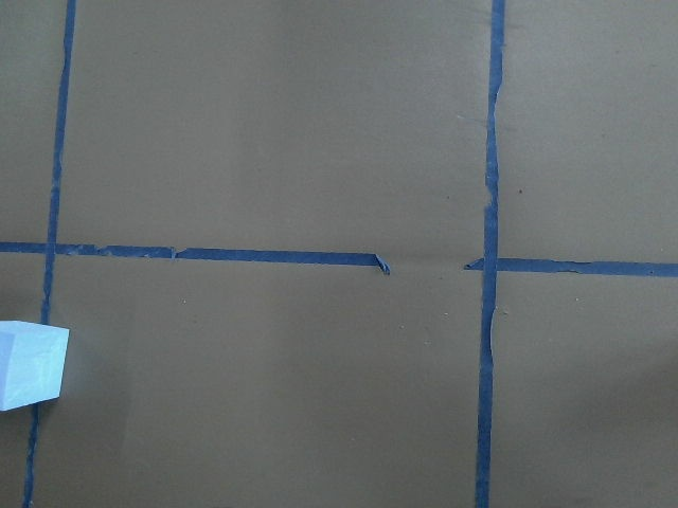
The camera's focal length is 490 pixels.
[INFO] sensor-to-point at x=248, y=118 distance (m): 0.429
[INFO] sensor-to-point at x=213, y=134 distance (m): 0.434
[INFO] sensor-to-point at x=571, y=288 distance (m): 0.368
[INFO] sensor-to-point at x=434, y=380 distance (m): 0.381
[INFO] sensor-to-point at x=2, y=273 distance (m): 0.464
